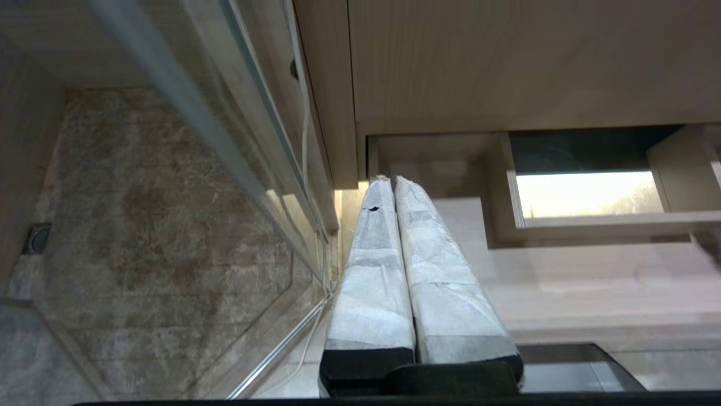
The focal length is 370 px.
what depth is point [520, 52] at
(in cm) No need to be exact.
It's roughly 30 centimetres from the lens.
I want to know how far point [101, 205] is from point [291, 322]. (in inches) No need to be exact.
About 16 inches.
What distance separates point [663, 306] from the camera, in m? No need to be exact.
Approximately 0.47 metres.
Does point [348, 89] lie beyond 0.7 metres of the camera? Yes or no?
No.
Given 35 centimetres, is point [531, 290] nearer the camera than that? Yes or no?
No.
